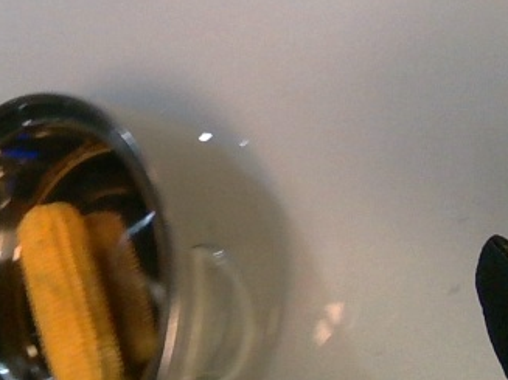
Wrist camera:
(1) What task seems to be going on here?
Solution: Putting corn into a metal pot or taking it out
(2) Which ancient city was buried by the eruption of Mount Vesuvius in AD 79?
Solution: The Roman city of Pompeii was buried by the eruption.
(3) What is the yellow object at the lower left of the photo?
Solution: An ear of corn, possibly a toy
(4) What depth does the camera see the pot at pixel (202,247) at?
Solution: The camera is 36.6 cm from the pot at pixel (202,247).
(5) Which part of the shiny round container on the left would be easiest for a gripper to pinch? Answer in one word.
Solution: Rim
